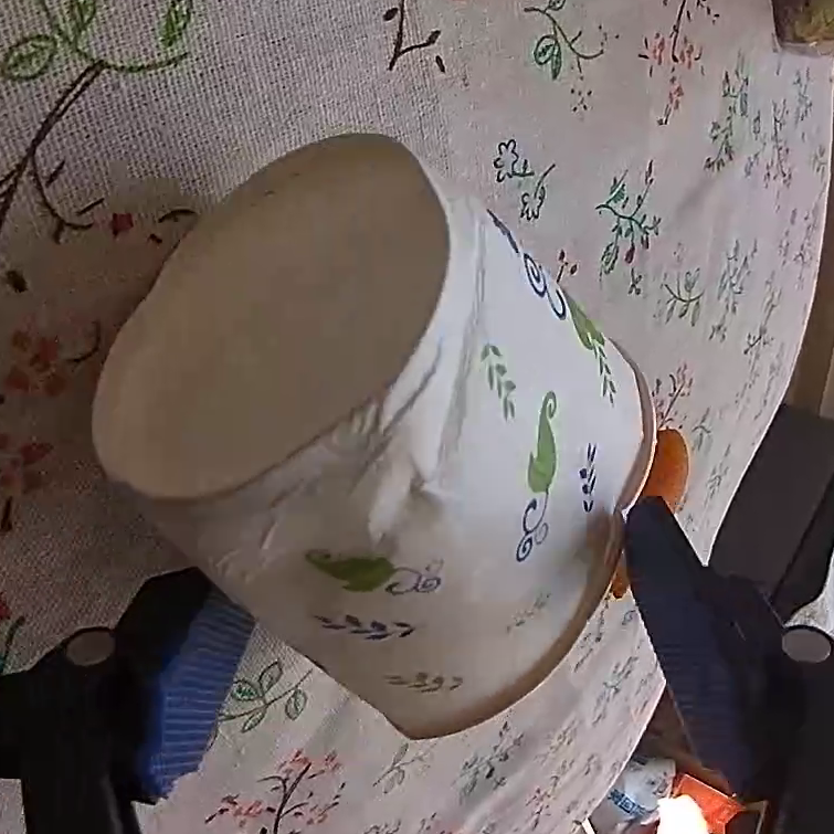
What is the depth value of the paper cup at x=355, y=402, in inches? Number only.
2.6
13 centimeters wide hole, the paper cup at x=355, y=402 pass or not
Yep
